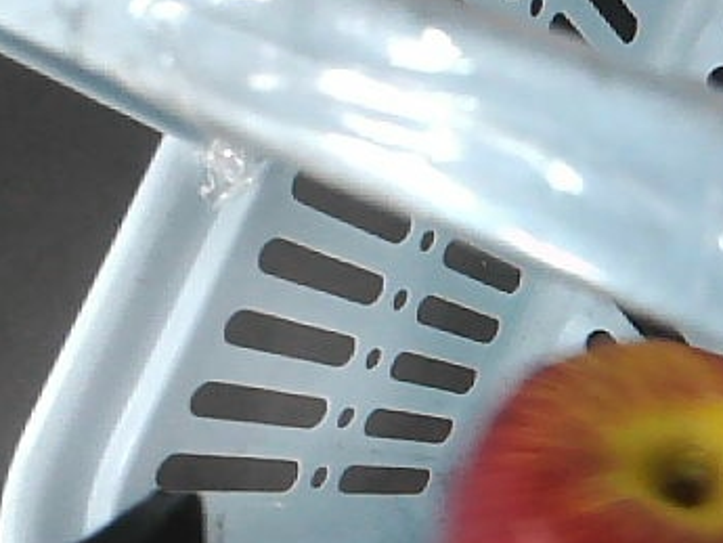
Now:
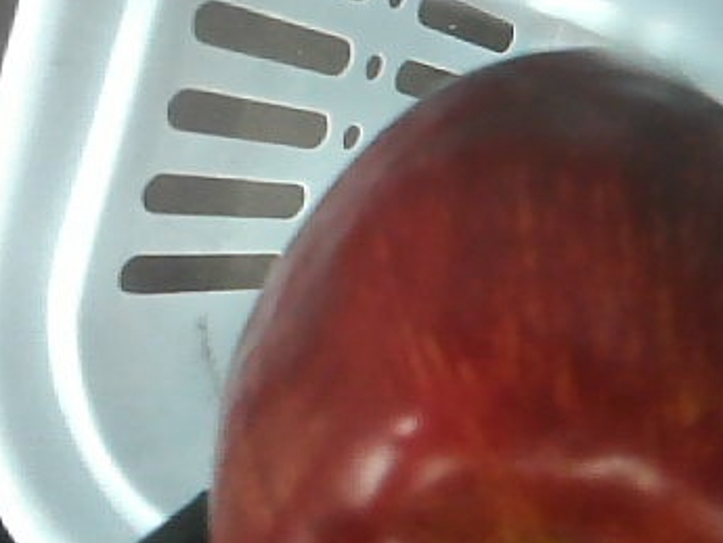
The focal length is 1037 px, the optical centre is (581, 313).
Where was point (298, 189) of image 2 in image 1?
[321, 403]
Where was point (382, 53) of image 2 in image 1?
[409, 288]
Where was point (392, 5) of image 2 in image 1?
[423, 249]
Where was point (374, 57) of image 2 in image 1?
[401, 291]
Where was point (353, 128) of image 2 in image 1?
[375, 351]
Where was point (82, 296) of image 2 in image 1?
[123, 487]
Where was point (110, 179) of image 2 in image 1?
[166, 382]
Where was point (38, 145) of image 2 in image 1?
[111, 350]
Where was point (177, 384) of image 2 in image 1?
out of view
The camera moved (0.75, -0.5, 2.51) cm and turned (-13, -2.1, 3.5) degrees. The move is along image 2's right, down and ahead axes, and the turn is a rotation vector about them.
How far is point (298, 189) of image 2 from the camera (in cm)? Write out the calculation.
Match in image 1: (321, 403)
Lens distortion: small
Without the rotation = (321, 403) rotated by (13, 2.1, -3.5) degrees = (359, 181)
Disparity in x = 359 − 298 = 61 px
Pixels from centre = 359 − 581 = -222 px
Depth = (focal length × move right − pixels from centre × move ahead) ÷ disparity = (1037 × 0.75 − (-222) × 2.51) ÷ 61 = (777.75 − (-557.22)) ÷ 61 = 1334.97 ÷ 61 = 21.9 cm
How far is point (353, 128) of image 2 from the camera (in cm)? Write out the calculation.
Match in image 1: (375, 351)
Lens distortion: small
Without the rotation = (375, 351) rotated by (13, 2.1, -3.5) degrees = (407, 126)
Disparity in x = 407 − 353 = 54 px
Pixels from centre = 407 − 581 = -174 px
Depth = (focal length × move right − pixels from centre × move ahead) ÷ disparity = (1037 × 0.75 − (-174) × 2.51) ÷ 54 = (777.75 − (-436.74)) ÷ 54 = 1214.49 ÷ 54 = 22.5 cm
